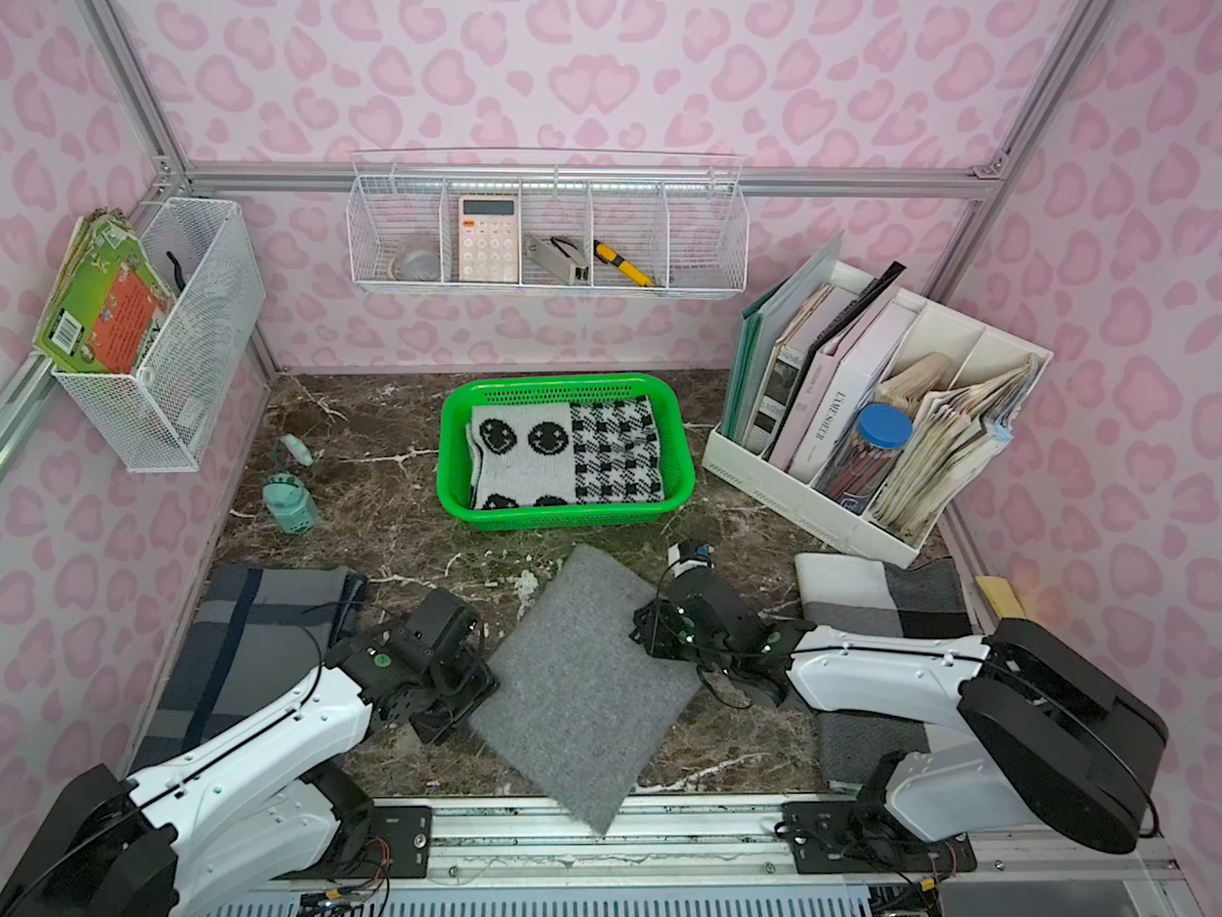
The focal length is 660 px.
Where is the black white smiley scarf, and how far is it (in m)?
(606, 450), 1.049 m
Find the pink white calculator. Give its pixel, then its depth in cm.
(482, 257), 97.0 cm
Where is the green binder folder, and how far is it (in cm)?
(765, 322), 85.0 cm
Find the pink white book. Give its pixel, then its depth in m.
(805, 443), 0.988 m
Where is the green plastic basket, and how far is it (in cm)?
(676, 446), 101.9 cm
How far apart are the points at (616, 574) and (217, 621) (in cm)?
55.1
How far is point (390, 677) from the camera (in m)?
0.596
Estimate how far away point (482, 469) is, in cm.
98.1
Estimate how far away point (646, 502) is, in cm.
97.4
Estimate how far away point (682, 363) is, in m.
1.267
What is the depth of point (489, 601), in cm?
94.3
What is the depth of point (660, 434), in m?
1.040
